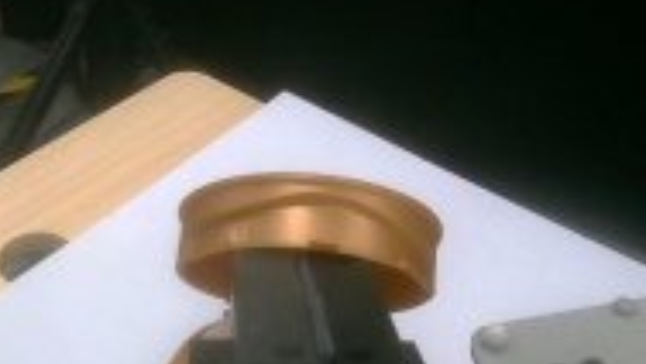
<question>Which is more close to camera, the spot at (616, 345) or the spot at (128, 53)?
A. the spot at (128, 53)
B. the spot at (616, 345)</question>
<answer>B. the spot at (616, 345)</answer>
<question>I'd like to know how much farther the spot at (520, 108) is than the spot at (606, 331) from where the camera is.
A. 77 centimeters
B. 146 centimeters</question>
<answer>A. 77 centimeters</answer>
<question>how far away is the spot at (551, 238) from the camera in this shot
A. 54 centimeters
B. 36 centimeters</question>
<answer>A. 54 centimeters</answer>
